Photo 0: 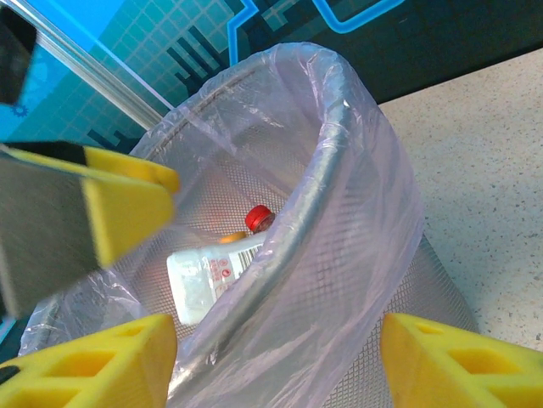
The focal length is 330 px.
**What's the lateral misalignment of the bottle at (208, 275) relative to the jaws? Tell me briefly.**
Just about 4.8 cm left.

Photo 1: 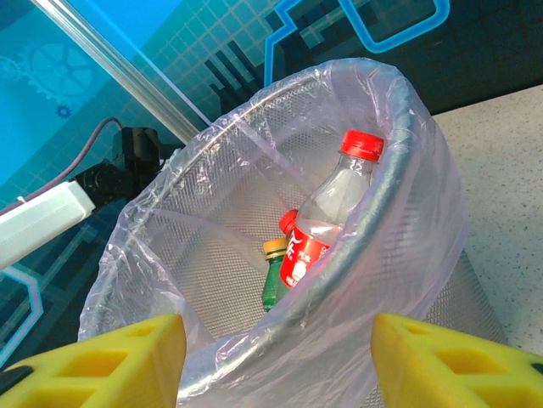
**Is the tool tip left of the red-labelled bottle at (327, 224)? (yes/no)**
yes

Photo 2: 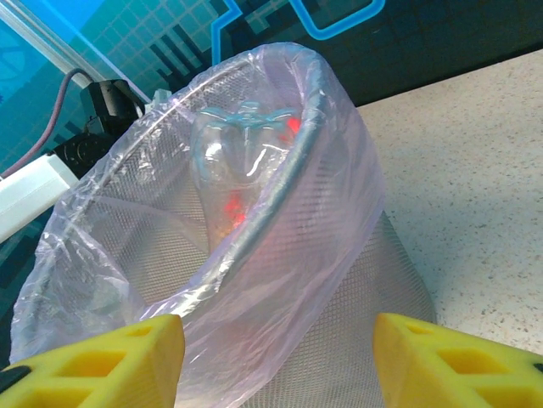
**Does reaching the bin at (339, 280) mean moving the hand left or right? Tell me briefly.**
Right, judging by the image.

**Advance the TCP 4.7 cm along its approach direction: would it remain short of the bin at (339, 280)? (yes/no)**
yes

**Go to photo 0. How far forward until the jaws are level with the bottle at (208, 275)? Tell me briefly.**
12.3 cm or so.

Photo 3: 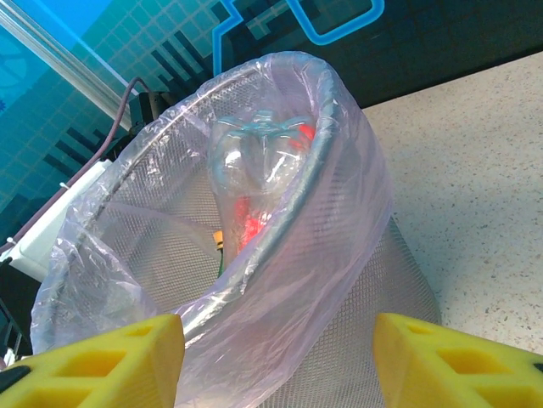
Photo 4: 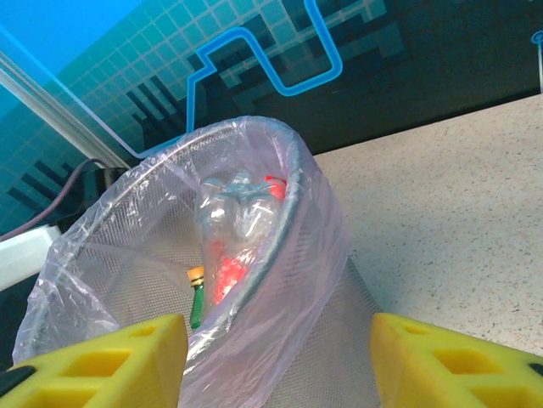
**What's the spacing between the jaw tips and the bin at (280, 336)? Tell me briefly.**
My estimate: 10.0 cm.

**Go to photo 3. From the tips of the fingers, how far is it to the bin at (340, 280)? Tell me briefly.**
About 8.2 cm from the bin at (340, 280).

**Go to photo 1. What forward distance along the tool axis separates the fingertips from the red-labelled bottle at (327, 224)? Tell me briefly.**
Something like 15.2 cm.

